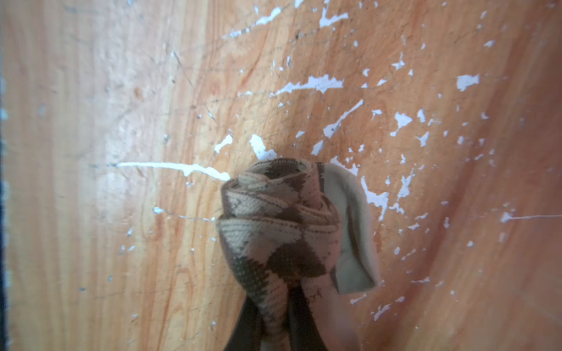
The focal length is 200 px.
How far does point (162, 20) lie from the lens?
8.0 centimetres

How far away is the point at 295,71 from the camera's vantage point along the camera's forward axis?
0.325ft

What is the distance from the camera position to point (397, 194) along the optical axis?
0.14m

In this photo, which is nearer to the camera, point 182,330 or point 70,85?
point 70,85

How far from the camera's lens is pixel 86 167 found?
0.281ft

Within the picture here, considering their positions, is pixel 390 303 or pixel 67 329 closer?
pixel 67 329

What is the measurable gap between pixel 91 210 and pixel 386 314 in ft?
0.73

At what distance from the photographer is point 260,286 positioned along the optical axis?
0.07m

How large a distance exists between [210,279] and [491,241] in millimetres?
254

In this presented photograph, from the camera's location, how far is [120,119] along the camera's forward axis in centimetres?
8.5

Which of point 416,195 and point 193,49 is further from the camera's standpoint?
point 416,195

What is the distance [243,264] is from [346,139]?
0.282ft

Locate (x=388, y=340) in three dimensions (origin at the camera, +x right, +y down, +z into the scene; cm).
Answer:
(10.6, 14.8, 18.2)

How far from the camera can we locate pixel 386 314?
0.561ft

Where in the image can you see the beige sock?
[274,224]

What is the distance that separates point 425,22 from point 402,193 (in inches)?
3.86

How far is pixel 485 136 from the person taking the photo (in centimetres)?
14.8

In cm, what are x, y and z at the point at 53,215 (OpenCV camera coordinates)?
(-9.8, 1.9, 8.7)
